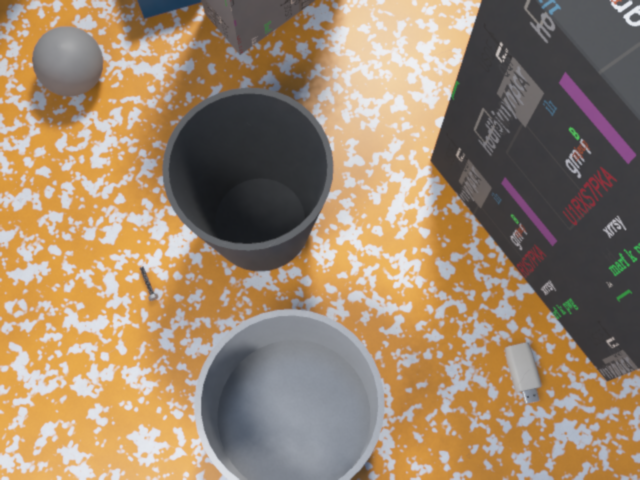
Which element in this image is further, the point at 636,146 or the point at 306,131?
the point at 306,131

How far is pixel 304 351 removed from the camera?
0.539 m

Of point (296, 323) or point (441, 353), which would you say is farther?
point (441, 353)

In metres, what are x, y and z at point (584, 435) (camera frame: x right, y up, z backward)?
(0.143, -0.106, -0.531)

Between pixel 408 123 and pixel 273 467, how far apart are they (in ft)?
0.694

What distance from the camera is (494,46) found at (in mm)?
401

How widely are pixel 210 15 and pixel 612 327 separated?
0.958ft

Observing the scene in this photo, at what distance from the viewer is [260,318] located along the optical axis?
0.468 m

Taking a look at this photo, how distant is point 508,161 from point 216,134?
148mm

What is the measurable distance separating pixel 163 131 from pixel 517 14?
0.878 feet

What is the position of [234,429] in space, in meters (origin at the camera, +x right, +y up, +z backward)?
(-0.046, -0.102, -0.529)

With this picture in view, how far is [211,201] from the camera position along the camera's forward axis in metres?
0.546

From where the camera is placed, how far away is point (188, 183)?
0.501 metres

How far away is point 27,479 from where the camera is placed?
20.71 inches

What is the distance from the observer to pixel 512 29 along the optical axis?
37.8 centimetres

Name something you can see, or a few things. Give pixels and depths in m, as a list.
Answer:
- cup (249, 175): 0.559 m
- plug (523, 371): 0.532 m

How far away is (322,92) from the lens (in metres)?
0.582

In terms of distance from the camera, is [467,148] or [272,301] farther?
[272,301]
